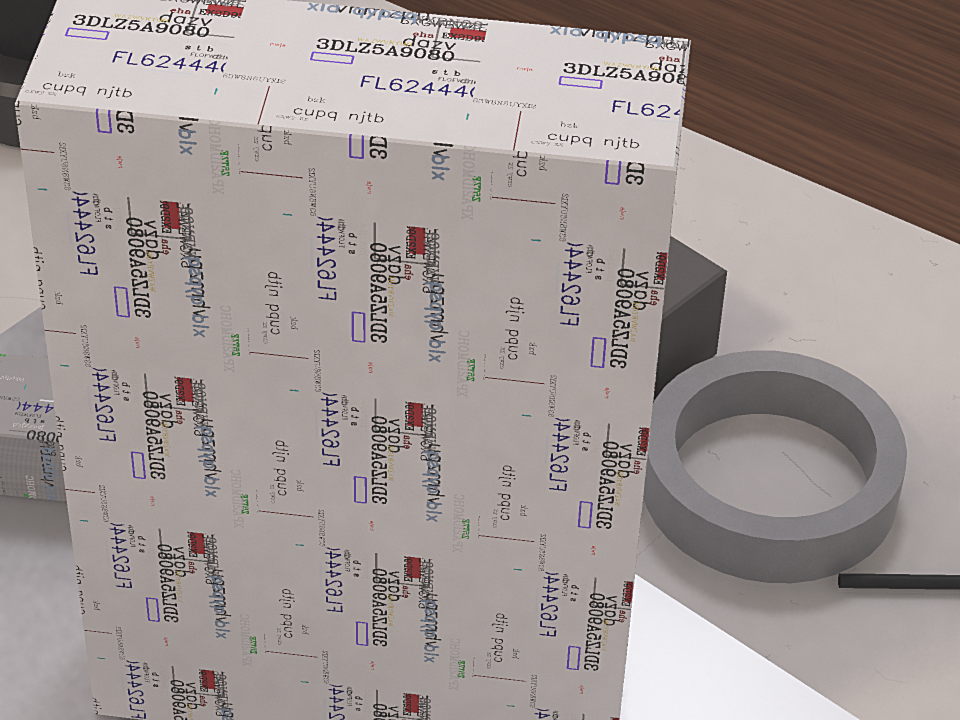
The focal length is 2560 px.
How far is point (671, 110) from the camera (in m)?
0.705
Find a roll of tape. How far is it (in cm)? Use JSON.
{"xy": [765, 536], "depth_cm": 92.9}
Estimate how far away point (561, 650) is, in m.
0.836
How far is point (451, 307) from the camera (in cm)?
73.4
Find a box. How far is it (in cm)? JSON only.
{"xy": [351, 351], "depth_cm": 75.2}
